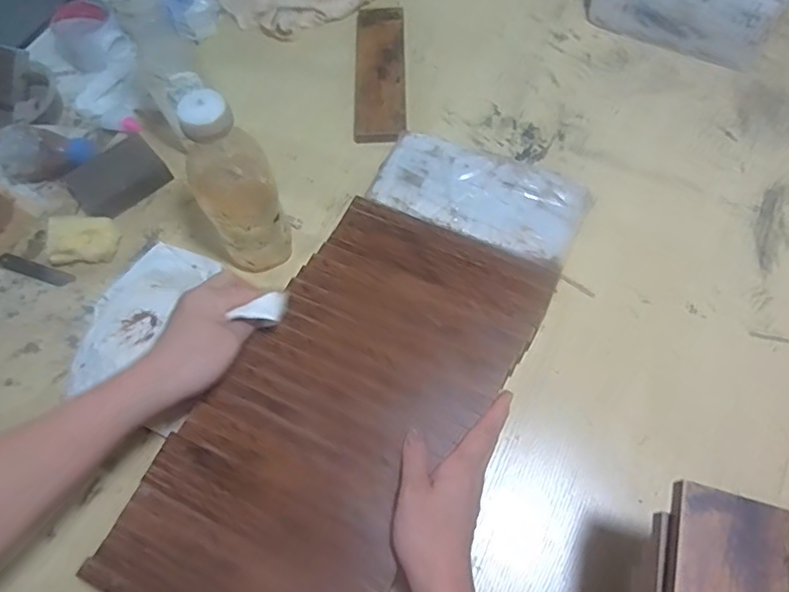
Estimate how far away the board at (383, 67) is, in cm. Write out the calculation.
Edge pixels: (380, 8), (380, 142)
Actual span ~ 16.7 cm
Span in the image = 142 - 8 = 134 px
Focal length ~ 550 px
Distance = focal length * actual span / span in the image = 550 * 16.7 / 134 = 68.5 cm
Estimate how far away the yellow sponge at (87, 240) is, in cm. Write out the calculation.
Edge pixels: (46, 240), (120, 237)
Actual span ~ 8.0 cm
Span in the image = sqrt((120 - 46)**2 + (240 - 237)**2) = 74 px
Distance = focal length * actual span / span in the image = 550 * 8.0 / 74 = 59.5 cm
